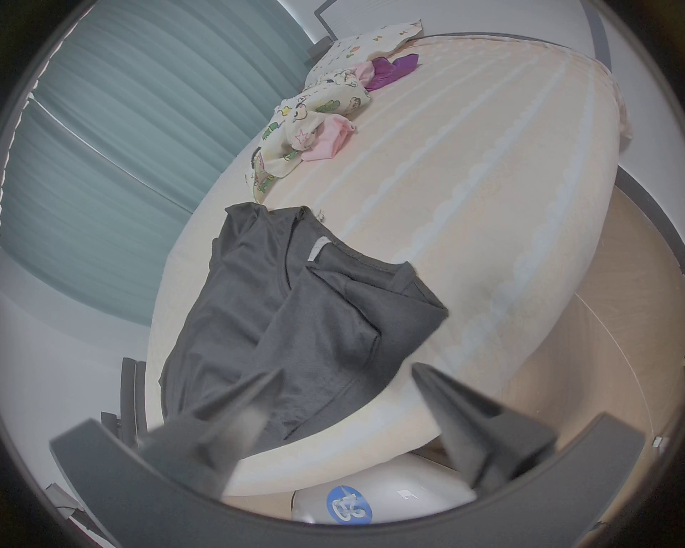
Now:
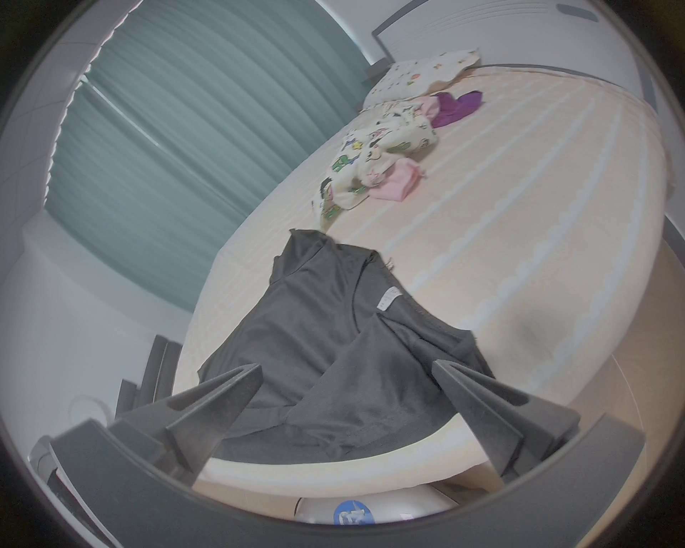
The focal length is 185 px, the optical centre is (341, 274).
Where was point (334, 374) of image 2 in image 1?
[267, 341]
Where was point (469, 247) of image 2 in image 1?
[399, 182]
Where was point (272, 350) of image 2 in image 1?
[215, 335]
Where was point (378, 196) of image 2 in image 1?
[311, 158]
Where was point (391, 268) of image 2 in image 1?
[321, 219]
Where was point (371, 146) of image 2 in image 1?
[298, 106]
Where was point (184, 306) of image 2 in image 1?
[144, 321]
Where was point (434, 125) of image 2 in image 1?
[368, 88]
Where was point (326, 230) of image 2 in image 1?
[262, 202]
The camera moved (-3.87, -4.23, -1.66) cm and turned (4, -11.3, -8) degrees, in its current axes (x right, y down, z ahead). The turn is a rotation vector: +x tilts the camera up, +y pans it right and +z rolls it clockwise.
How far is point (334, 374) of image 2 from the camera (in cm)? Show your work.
Match in image 1: (267, 341)
Lens distortion: too large to triangulate
Estimated depth ≈ 19.0 cm
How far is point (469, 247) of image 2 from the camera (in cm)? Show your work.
Match in image 1: (399, 182)
Lens distortion: too large to triangulate
Estimated depth ≈ 18.6 cm
